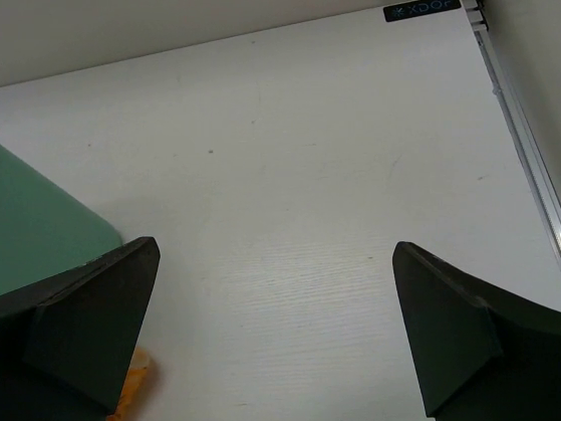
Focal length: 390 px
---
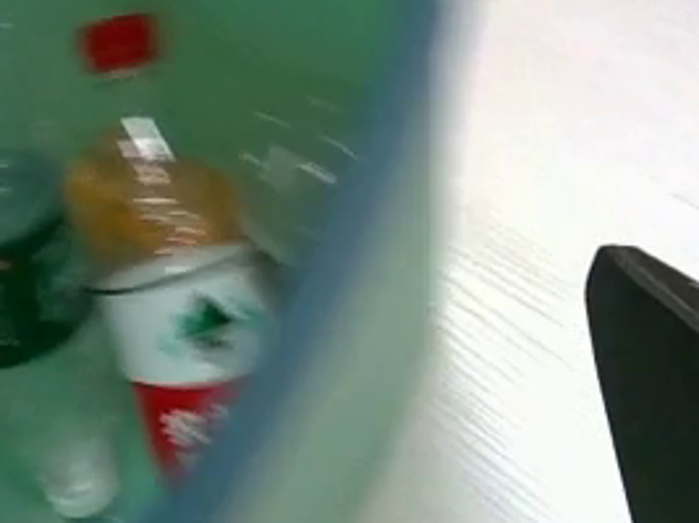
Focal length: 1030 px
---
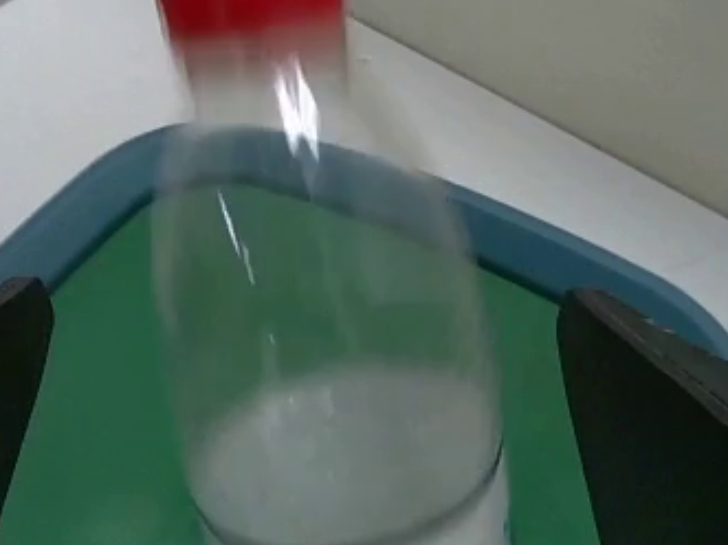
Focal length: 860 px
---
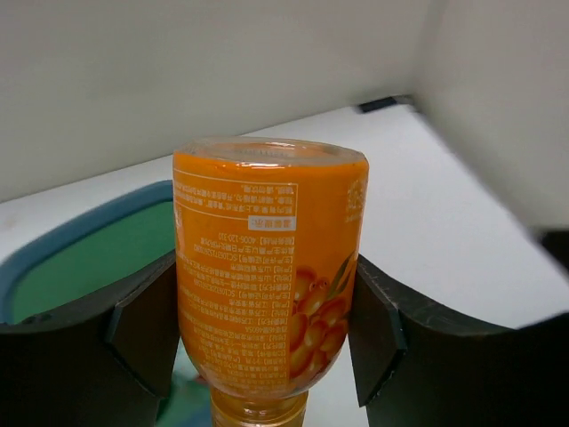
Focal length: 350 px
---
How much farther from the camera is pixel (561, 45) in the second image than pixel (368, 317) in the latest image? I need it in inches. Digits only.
17.0
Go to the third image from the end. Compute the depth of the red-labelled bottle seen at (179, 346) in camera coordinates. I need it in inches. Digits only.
15.4
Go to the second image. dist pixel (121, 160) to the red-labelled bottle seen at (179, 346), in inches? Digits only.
3.2
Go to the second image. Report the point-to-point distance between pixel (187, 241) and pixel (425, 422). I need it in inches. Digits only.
5.7
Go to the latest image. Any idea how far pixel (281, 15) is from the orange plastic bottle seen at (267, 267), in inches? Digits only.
23.0
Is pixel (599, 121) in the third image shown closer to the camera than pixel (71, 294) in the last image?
no
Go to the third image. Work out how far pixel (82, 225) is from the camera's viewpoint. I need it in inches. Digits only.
10.3
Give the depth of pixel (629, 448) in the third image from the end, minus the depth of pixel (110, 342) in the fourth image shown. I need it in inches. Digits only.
2.3
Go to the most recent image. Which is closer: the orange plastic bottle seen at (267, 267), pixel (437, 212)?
orange plastic bottle seen at (267, 267)
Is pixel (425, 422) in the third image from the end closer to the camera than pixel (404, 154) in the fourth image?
yes
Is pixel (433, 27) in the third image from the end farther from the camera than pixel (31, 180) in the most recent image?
no
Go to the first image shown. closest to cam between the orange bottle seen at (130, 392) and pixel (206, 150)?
orange bottle seen at (130, 392)
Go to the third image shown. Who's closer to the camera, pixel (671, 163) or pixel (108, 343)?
pixel (108, 343)
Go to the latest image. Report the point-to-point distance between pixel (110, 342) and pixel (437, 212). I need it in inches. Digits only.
25.3
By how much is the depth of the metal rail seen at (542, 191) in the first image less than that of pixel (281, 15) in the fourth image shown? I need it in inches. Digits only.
4.6
